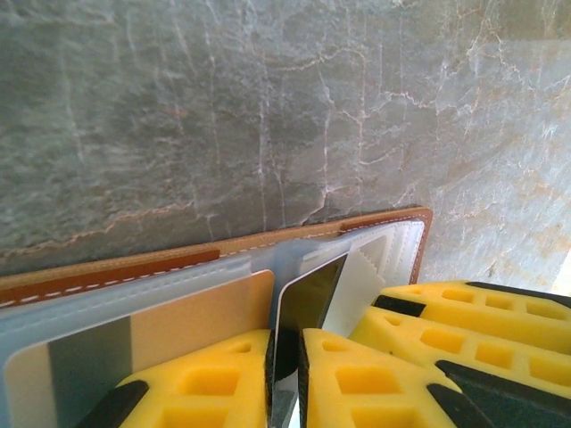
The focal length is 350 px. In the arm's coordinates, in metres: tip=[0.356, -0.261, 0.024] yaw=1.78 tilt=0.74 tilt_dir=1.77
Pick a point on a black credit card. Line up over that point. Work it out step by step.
Black credit card: pixel (308, 295)
Spot straight below the gripper: (285, 344)
Gap right in the picture ≈ 0.007 m
Gap up in the picture ≈ 0.013 m
Picture right, in the arm's axes = (cos(yaw), sin(yaw)) = (cos(1.78), sin(1.78)) = (-0.208, 0.978)
Picture up, in the arm's axes = (-sin(yaw), cos(yaw)) = (-0.978, -0.208)
Move = gap right × picture right + gap up × picture up = 0.007 × (-0.208, 0.978) + 0.013 × (-0.978, -0.208) = (-0.014, 0.004) m
Target = tip + move = (0.356, -0.261) + (-0.014, 0.004) = (0.342, -0.257) m
Distance to move = √((-0.014)² + 0.004²) = 0.015 m
Lined up before moving (within 0.02 m)? 0.015 < 0.02, so yes
